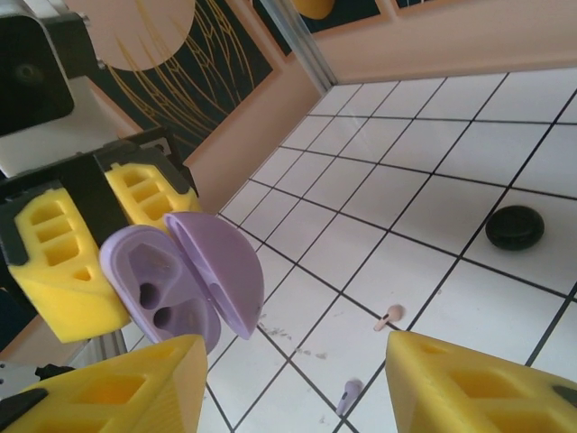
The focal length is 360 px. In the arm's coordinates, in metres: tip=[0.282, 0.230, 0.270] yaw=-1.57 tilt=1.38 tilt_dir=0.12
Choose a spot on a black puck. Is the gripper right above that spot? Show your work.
Black puck: pixel (516, 227)
Where the gripper would land: below the picture
Gap right in the picture ≈ 0.107 m
Gap up in the picture ≈ 0.206 m
Picture right, in the arm's axes = (cos(yaw), sin(yaw)) = (cos(-1.57), sin(-1.57)) = (0.001, -1.000)
Picture up, in the arm's axes = (-sin(yaw), cos(yaw)) = (1.000, 0.001)
Move = gap right · picture right + gap up · picture up = 0.107 · (0.001, -1.000) + 0.206 · (1.000, 0.001) = (0.206, -0.107) m
New position = tip + move = (0.282, 0.230) + (0.206, -0.107) = (0.488, 0.123) m
Distance to move = √(0.206² + (-0.107)²) = 0.232 m
Lined up (within 0.02 m)? 0.232 ≥ 0.02, so no
